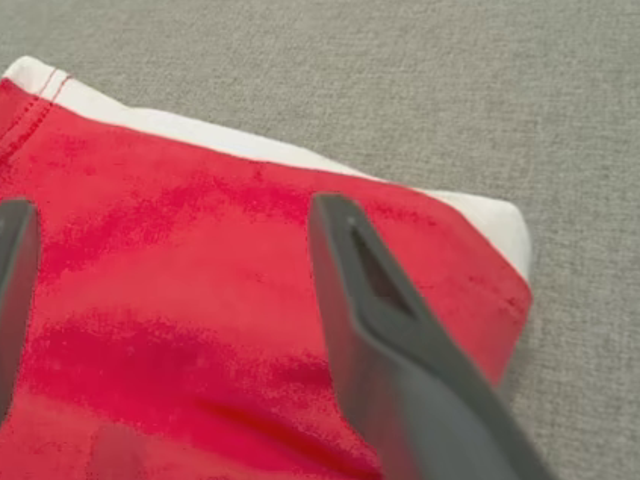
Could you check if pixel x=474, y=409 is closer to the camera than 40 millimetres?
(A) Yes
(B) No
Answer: B
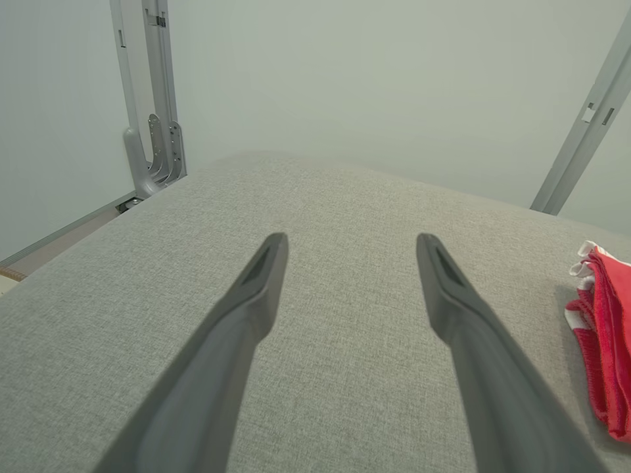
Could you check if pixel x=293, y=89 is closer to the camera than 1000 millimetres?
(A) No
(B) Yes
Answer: B
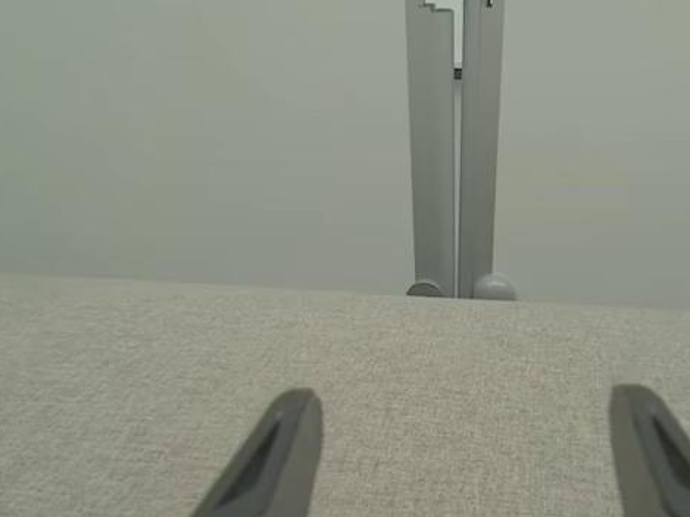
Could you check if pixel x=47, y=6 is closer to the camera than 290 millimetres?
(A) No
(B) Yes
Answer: A
